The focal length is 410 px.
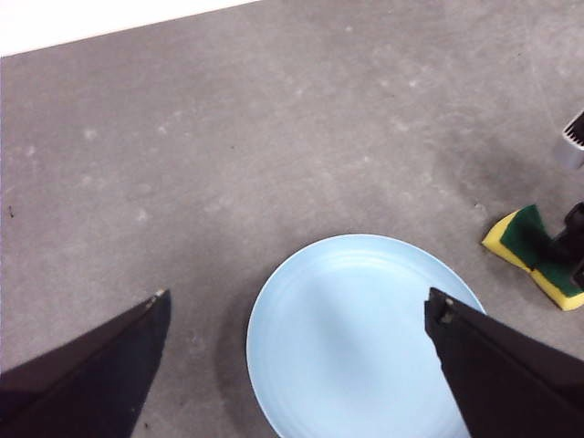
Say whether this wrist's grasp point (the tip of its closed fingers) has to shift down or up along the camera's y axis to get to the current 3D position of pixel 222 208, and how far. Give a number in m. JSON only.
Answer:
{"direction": "up", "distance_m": 0.039}

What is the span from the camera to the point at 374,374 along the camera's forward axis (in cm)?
34.0

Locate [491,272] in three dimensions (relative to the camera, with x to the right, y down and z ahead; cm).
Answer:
(18.8, 5.2, 40.8)

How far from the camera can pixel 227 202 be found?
0.447 metres

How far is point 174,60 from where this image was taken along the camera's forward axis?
59.2 cm

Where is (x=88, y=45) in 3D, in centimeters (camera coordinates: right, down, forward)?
(-30.6, -25.5, 60.6)

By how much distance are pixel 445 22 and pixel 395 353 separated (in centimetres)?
56.6

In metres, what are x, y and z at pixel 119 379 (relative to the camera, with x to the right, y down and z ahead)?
(-0.042, 0.038, 0.098)

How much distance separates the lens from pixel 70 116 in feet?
1.697

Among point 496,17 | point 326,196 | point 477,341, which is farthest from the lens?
point 496,17

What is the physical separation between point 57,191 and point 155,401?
25.7 cm

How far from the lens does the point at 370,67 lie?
59.8 centimetres

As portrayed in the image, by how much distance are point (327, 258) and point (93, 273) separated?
0.220m

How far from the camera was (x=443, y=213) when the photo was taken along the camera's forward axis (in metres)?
0.449

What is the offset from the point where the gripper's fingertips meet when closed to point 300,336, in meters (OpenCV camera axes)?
(0.001, 0.073, 0.224)

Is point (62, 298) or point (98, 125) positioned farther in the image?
point (98, 125)

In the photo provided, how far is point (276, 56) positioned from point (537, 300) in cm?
46.0

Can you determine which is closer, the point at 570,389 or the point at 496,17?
the point at 570,389

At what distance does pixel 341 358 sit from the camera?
1.138 ft

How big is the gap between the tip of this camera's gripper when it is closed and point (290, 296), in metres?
0.243

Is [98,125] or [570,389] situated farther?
[98,125]

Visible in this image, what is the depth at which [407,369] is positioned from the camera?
343 mm

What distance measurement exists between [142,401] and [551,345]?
37.2 centimetres

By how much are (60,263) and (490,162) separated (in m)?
0.478

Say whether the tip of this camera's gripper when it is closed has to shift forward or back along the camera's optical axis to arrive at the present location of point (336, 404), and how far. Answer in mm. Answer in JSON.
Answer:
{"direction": "forward", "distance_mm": 193}

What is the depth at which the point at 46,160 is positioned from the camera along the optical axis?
47.3cm

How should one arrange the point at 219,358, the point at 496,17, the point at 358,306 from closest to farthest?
the point at 219,358
the point at 358,306
the point at 496,17
